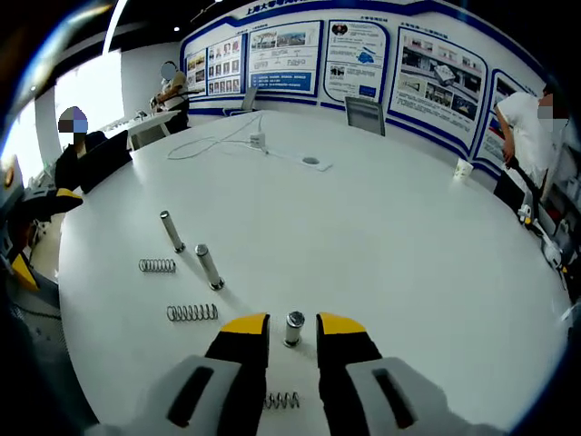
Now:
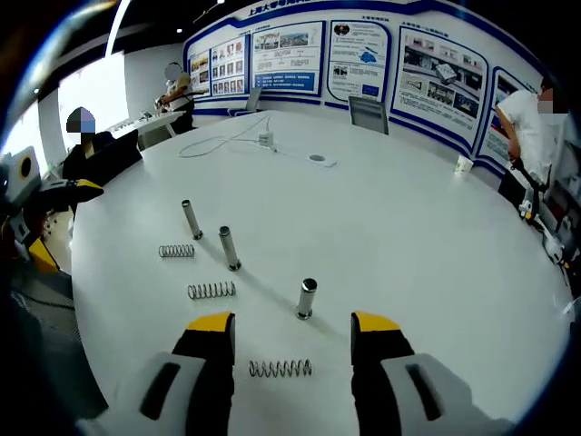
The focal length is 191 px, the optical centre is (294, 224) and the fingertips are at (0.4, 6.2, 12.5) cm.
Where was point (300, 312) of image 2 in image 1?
[288, 340]
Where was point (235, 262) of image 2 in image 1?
[217, 281]
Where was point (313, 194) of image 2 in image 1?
[306, 201]
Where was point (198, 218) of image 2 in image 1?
[178, 230]
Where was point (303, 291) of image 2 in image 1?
[289, 326]
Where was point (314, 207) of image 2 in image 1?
[306, 216]
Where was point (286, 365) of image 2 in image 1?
[272, 397]
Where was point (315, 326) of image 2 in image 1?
[303, 353]
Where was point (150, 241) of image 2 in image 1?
[132, 252]
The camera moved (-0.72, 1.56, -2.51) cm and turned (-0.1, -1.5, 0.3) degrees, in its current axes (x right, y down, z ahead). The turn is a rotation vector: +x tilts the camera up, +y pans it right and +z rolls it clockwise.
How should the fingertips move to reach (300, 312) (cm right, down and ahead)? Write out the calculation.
Same point in image 1: (288, 340)
Lens distortion: too large to triangulate
Depth by eye ~ 16.4 cm
Right of the camera ~ 0.6 cm
Down from the camera ~ 8.2 cm
Offset = (right, down, depth) - fingertips = (0.6, 8.2, 16.4) - (0.4, 6.2, 12.5) = (0.2, 2.0, 3.9) cm
Between the fingers? no
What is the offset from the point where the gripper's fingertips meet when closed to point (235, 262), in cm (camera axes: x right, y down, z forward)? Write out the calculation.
Same point in image 1: (217, 281)
Lens distortion: too large to triangulate
Depth by eye ~ 20.3 cm
Right of the camera ~ -6.5 cm
Down from the camera ~ 4.1 cm
Offset = (right, down, depth) - fingertips = (-6.5, 4.1, 20.3) - (0.4, 6.2, 12.5) = (-6.9, -2.1, 7.8) cm
Between the fingers? no
